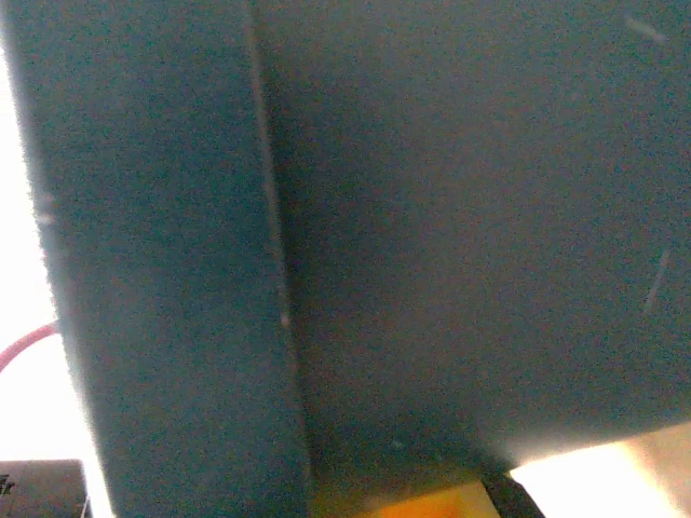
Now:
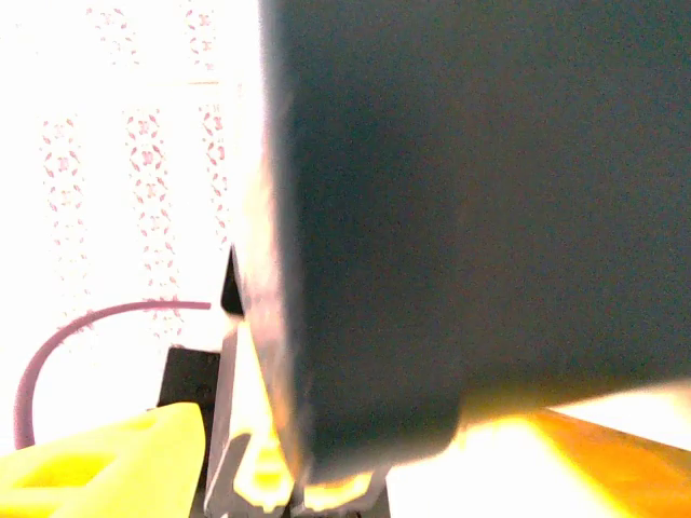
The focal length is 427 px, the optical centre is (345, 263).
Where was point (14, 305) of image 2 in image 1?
out of view
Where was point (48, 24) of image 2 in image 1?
out of view
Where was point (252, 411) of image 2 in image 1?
out of view
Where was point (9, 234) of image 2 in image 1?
out of view
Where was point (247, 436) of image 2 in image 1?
out of view
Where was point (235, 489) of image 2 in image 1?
out of view
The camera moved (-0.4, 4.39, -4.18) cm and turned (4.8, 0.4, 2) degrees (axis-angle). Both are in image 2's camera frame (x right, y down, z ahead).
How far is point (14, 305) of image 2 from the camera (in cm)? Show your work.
Same point in image 1: out of view, so can't triangulate
Estimated depth ≈ 67.6 cm
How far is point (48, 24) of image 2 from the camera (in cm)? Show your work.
Same point in image 1: out of view, so can't triangulate
Estimated depth ≈ 59.8 cm
